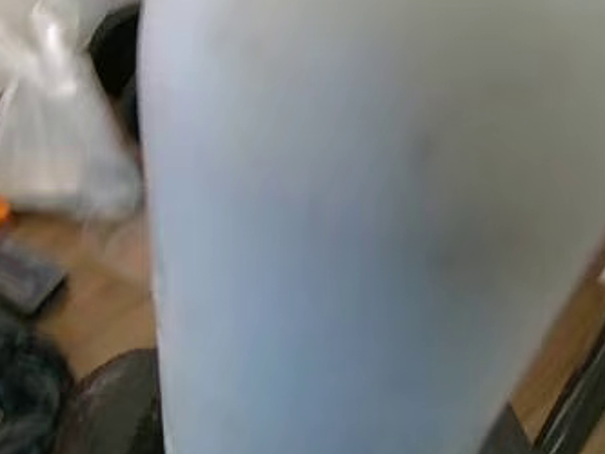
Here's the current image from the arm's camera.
Guess how far pixel x=589, y=195 is from the lens.
[A] 3 centimetres
[B] 2 centimetres
[C] 5 centimetres
Answer: C
Please determine whether pixel x=15, y=269 is closer to the camera than pixel x=433, y=255.
[A] No
[B] Yes
Answer: A
Range to pixel x=66, y=20?
[A] 163 centimetres
[B] 46 centimetres
[C] 70 centimetres
[D] 107 centimetres
Answer: D
Find the distance between pixel x=422, y=362 and the camera.
[A] 12 centimetres
[B] 6 centimetres
Answer: B
How much distance lies between pixel x=444, y=82 and pixel x=422, y=362, point to point?
[A] 4 centimetres
[B] 13 centimetres
[C] 2 centimetres
[D] 7 centimetres
Answer: C
